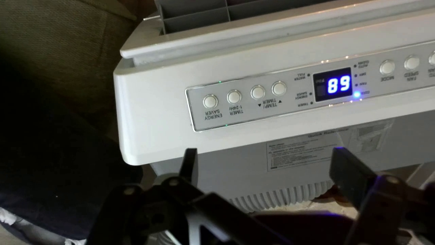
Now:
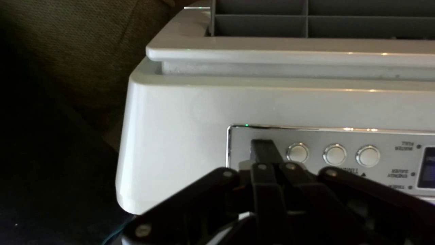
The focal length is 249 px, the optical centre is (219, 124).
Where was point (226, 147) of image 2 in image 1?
[187, 103]
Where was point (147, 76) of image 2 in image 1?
[125, 69]
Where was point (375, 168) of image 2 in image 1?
[285, 95]
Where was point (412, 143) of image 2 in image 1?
[304, 73]
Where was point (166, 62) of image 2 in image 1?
[135, 58]
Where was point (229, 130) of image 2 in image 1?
[187, 92]
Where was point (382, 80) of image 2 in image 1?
[277, 38]
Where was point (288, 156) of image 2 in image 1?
[228, 100]
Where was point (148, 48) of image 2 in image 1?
[121, 51]
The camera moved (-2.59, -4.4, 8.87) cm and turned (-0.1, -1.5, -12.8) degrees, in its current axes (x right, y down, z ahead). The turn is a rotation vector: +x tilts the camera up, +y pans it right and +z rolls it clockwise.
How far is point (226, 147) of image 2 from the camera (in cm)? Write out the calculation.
In image 1: (187, 103)
Lens distortion: small
Without the rotation = (187, 103) rotated by (0.1, 1.5, 12.8) degrees = (199, 97)
Shift in y = 97 − 147 = -50 px
Pixels from centre = 97 − 124 = -27 px
Depth = (focal length × move down − pixels from centre × move ahead) ÷ shift = (249 × (-4.4) − (-27) × 8.87) ÷ (-50) = (-1095.6 − (-239.49)) ÷ (-50) = -856.11 ÷ (-50) = 17.1 cm
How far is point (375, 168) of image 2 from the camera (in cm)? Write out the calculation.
In image 1: (285, 95)
Lens distortion: small
Without the rotation = (285, 95) rotated by (0.1, 1.5, 12.8) degrees = (297, 111)
Shift in x = 297 − 375 = -78 px
Pixels from centre = 297 − 219 = 78 px
Depth = (focal length × move right − pixels from centre × move ahead) ÷ shift = (249 × (-2.59) − 78 × 8.87) ÷ (-78) = (-644.91 − 691.86) ÷ (-78) = -1336.77 ÷ (-78) = 17.1 cm
